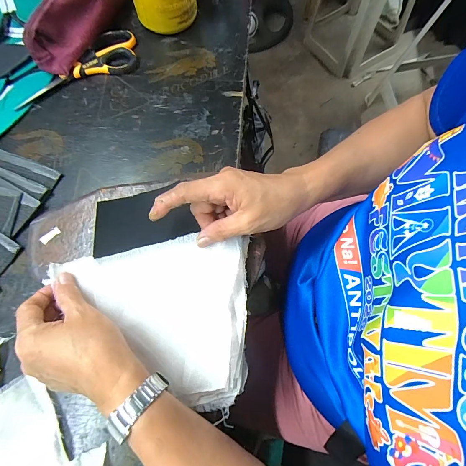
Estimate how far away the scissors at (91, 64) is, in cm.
43.1
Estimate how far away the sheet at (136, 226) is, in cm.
31.4
